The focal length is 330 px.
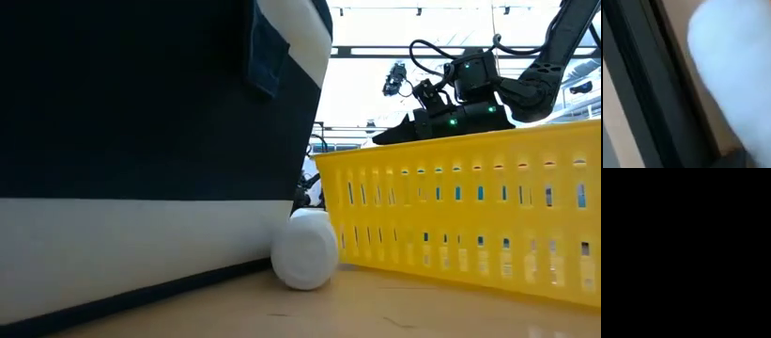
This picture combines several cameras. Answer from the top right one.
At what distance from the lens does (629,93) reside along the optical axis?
116mm

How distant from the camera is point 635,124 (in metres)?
0.12

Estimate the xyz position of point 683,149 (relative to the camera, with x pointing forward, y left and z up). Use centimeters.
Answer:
(10.7, 0.1, -2.1)

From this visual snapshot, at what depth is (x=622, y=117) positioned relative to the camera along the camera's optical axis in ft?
0.39

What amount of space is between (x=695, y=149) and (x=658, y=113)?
0.65 inches

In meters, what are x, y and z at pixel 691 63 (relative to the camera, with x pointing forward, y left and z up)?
(0.125, -0.002, 0.007)

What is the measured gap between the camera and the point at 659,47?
0.12 m

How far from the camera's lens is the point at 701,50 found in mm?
100

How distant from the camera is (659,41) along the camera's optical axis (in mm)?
117

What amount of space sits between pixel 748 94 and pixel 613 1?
0.181ft

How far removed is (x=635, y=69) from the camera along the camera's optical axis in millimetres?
114

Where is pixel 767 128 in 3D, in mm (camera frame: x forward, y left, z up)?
(90, -23, -13)

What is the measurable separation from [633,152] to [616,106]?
1.6 cm

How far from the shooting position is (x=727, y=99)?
0.10 metres

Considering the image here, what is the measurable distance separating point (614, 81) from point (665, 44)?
0.86 inches

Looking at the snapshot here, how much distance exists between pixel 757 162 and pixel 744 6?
1.81 inches

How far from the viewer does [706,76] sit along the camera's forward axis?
103mm
